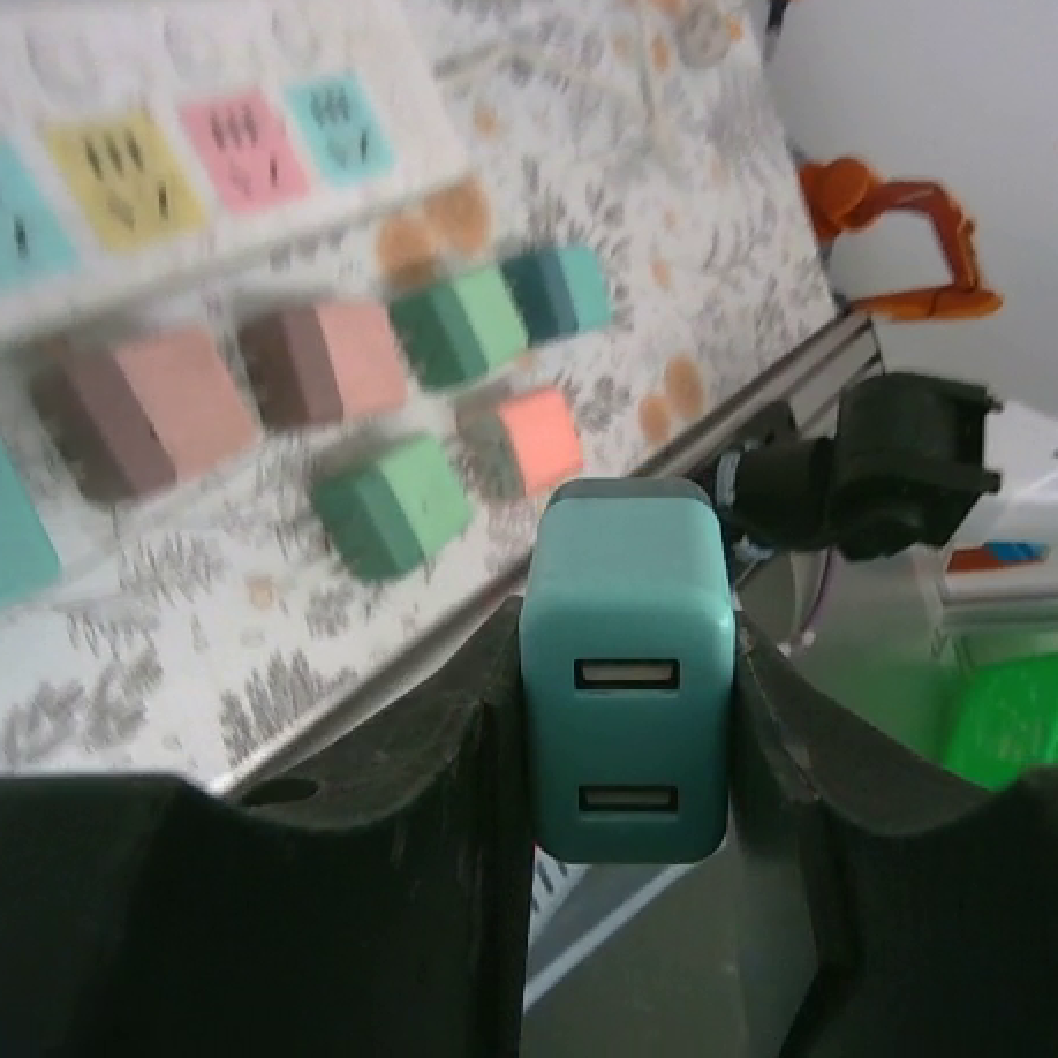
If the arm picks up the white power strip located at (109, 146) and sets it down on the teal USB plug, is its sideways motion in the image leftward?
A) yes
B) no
B

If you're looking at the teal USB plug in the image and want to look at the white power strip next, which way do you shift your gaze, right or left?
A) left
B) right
A

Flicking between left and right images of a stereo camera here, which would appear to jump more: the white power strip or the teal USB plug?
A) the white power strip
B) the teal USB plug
B

